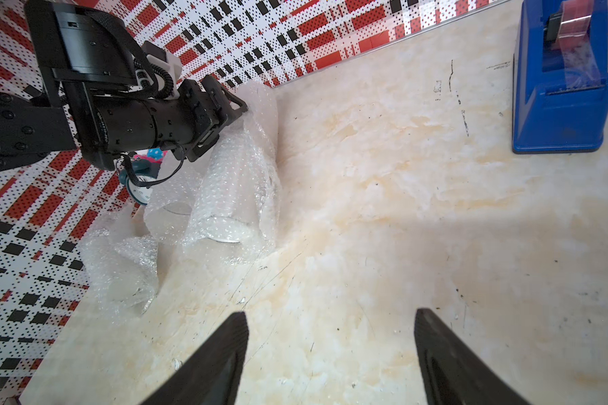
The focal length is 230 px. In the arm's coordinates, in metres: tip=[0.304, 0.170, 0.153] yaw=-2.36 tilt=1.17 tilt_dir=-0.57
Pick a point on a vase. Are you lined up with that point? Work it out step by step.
Vase: at (229, 229)
Going straight down, the gripper lands at: (403, 362)
Error right in the picture ~ -0.162 m
Error up in the picture ~ 0.120 m
Picture right, in the arm's axes = (cos(yaw), sin(yaw)) = (cos(-2.36), sin(-2.36)) = (-0.710, -0.704)
Picture up, in the arm's axes = (-sin(yaw), cos(yaw)) = (0.704, -0.710)
Move = error right * picture right + error up * picture up = -0.162 * (-0.710, -0.704) + 0.120 * (0.704, -0.710) = (0.199, 0.029) m
Goal = tip + move = (0.304, 0.170) + (0.199, 0.029) = (0.503, 0.199) m
Length of the move = sqrt(0.199**2 + 0.029**2) = 0.201 m
Lined up (within 0.02 m)? 0.201 >= 0.02, so no
